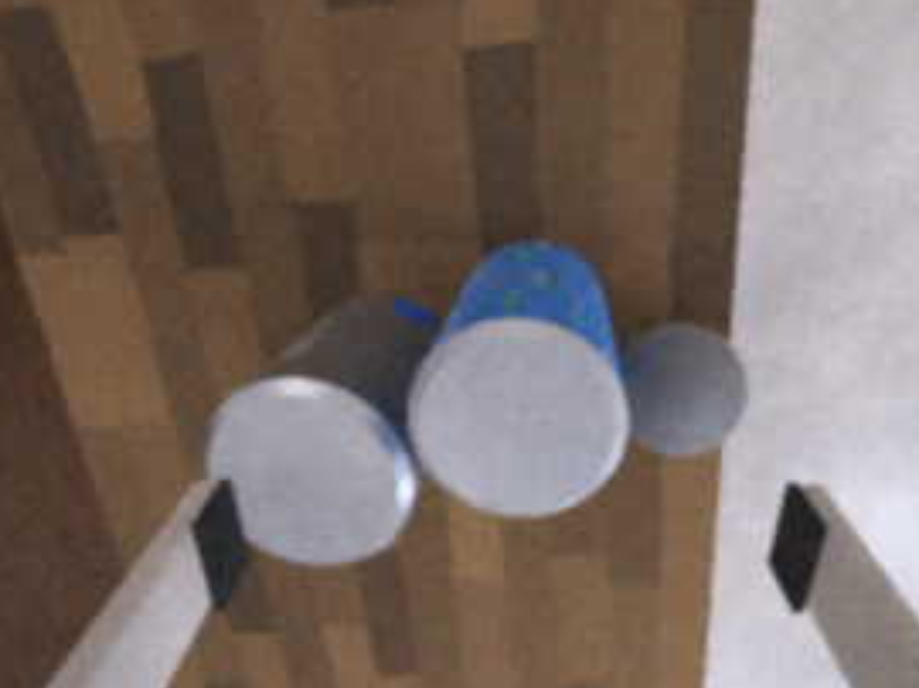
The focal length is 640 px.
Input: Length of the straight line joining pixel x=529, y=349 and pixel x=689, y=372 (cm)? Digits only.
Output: 10
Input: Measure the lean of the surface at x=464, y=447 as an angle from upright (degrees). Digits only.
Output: 90
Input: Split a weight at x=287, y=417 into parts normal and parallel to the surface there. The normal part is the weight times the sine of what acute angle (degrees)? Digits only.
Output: 90
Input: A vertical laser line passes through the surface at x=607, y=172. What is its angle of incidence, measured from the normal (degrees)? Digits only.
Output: 0
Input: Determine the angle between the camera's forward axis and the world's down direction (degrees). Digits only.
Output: 22
